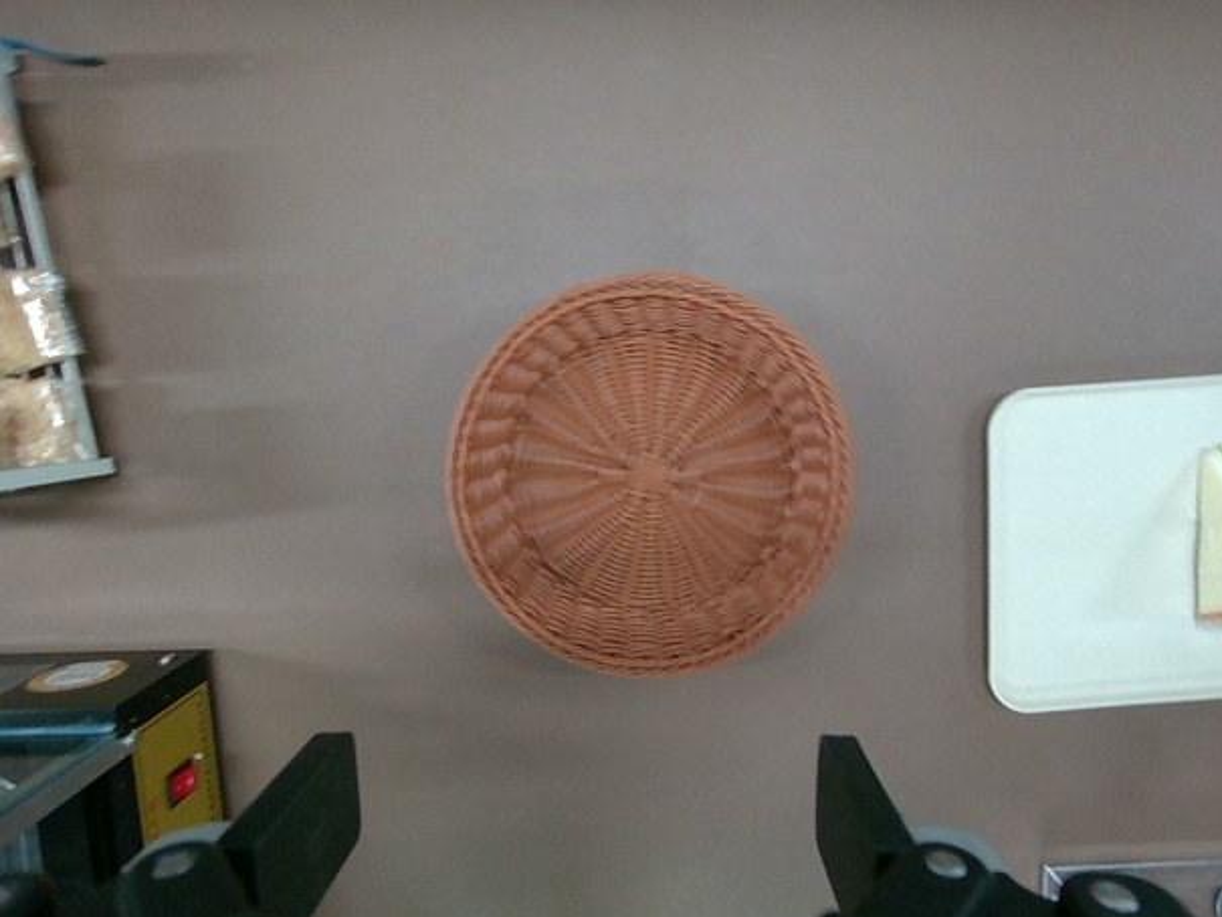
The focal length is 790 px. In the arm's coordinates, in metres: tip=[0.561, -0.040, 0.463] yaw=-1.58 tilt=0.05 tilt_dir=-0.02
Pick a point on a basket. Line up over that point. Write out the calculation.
Basket: at (651, 471)
Spot straight below the gripper: (633, 496)
Error right in the image ≈ 0.015 m
Error up in the image ≈ 0.020 m
Image right, in the arm's axes = (cos(yaw), sin(yaw)) = (cos(-1.58), sin(-1.58)) = (-0.009, -1.000)
Image up, in the arm's axes = (-sin(yaw), cos(yaw)) = (1.000, -0.009)
Move = error right × image right + error up × image up = 0.015 × (-0.009, -1.000) + 0.020 × (1.000, -0.009) = (0.020, -0.015) m
Target = tip + move = (0.561, -0.040) + (0.020, -0.015) = (0.581, -0.055) m
Distance to move = √(0.020² + (-0.015)²) = 0.025 m
Lined up before moving (within 0.02 m)? 0.025 ≥ 0.02, so no
